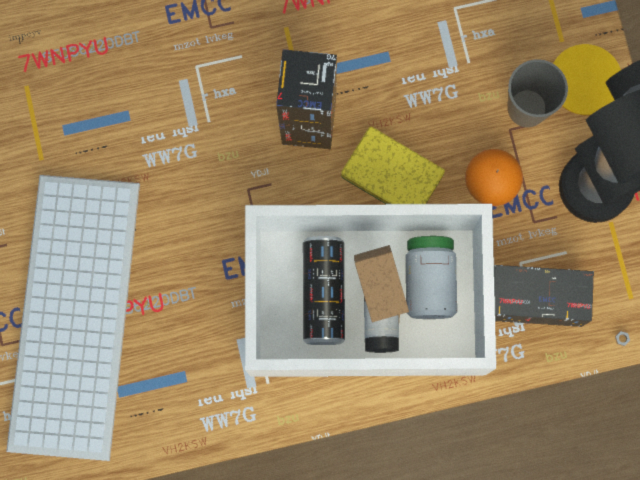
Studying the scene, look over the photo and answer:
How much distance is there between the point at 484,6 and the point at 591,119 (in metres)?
0.42

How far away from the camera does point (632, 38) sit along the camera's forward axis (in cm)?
288.0

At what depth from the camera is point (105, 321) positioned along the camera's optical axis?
1.83 m

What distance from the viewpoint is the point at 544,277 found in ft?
5.84

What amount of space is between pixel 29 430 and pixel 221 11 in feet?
1.98

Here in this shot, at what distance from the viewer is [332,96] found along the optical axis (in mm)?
1687

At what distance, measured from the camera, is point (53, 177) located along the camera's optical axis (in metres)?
1.87

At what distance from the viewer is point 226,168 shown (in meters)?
1.88

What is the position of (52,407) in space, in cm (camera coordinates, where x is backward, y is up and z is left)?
(-181.6, -21.2, 33.8)

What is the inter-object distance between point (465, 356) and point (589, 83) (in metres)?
0.40

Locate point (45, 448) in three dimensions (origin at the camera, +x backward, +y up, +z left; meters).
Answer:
(-1.811, -0.263, 0.346)

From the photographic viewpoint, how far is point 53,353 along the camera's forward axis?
183.0cm

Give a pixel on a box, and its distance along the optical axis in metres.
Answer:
(380, 283), 1.707 metres

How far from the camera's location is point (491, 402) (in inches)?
108.88

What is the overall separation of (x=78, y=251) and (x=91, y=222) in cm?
4.1

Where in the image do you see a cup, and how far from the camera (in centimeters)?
(535, 92), 189.1 centimeters
